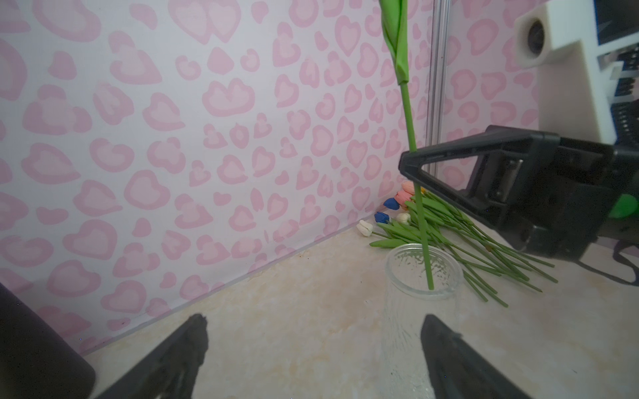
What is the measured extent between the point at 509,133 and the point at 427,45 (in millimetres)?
644

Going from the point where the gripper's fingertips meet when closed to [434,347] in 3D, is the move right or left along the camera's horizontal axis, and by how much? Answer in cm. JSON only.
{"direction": "right", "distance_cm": 4.8}

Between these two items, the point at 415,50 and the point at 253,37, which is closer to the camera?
the point at 253,37

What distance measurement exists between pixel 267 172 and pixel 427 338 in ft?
1.555

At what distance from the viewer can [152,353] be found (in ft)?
0.231

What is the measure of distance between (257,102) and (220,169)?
0.155m

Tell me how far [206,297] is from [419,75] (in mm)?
792

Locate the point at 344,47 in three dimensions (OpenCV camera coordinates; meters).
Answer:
(0.079, -0.337, 0.530)

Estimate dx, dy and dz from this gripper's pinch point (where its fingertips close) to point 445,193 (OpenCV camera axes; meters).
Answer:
(0.105, -0.055, 0.079)

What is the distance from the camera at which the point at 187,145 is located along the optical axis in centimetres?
43.7

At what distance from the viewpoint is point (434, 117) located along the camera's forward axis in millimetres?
704

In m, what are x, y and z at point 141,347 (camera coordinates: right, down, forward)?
(-0.314, 0.259, 0.414)

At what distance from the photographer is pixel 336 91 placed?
55.1cm

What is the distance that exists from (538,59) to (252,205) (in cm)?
49.0

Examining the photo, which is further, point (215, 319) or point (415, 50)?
point (415, 50)

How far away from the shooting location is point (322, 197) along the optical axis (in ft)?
2.021

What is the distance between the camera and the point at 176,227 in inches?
18.36

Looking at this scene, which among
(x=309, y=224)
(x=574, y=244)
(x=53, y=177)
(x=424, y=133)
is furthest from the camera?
(x=424, y=133)

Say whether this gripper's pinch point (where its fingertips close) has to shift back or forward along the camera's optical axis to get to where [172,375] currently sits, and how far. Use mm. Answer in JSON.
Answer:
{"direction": "back", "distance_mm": 22}

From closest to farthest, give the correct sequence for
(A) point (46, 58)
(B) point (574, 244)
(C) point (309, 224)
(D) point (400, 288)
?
(B) point (574, 244) → (D) point (400, 288) → (A) point (46, 58) → (C) point (309, 224)

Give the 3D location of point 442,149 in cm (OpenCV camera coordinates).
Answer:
(9.8, -3.4, 16.5)

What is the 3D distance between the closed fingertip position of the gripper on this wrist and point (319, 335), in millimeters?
332

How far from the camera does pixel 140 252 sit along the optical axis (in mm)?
448

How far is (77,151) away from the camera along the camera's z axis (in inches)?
14.42

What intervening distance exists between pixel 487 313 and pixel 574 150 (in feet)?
1.116

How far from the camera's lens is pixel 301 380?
32.6cm
